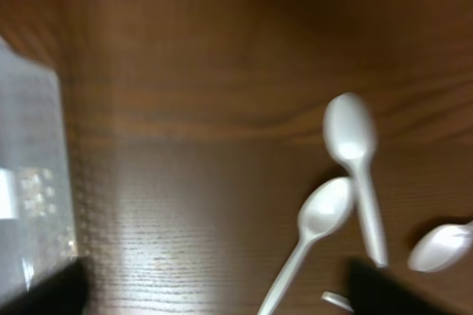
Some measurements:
distance left right from fingers to the white spoon at pixel (444, 245)?
(a) right: 222 mm
(b) left: 222 mm
-> a
Please tell me the depth of the white spoon at pixel (444, 245) as seen from the camera.
(a) 457 mm
(b) 185 mm
(c) 291 mm
-> c
